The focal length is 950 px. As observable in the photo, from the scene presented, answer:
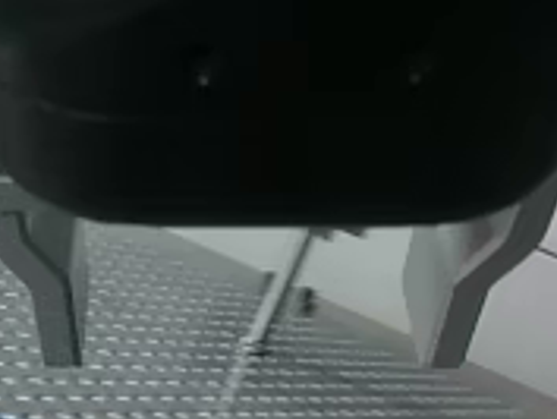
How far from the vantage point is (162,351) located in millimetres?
525

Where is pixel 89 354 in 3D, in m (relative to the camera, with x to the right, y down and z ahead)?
(-0.097, 0.075, 0.484)

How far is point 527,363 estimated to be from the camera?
3.967 ft

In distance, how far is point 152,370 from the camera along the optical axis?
49.7cm

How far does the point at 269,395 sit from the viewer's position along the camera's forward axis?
53.1 centimetres

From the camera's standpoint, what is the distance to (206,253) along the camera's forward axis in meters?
0.723

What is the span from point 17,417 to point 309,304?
339mm

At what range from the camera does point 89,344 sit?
49.4 centimetres

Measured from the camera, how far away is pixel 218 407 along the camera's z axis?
0.490 m

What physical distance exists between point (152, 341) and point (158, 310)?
0.048 m

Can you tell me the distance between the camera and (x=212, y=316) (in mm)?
609

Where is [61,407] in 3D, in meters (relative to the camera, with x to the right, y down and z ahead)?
(-0.098, 0.090, 0.421)

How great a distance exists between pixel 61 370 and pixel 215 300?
19.3 centimetres

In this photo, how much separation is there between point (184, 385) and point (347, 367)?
0.529 ft

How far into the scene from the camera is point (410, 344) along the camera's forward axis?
0.727 meters

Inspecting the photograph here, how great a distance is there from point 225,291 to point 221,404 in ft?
0.569

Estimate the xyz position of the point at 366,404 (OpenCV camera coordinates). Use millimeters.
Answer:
(53, 118, 578)
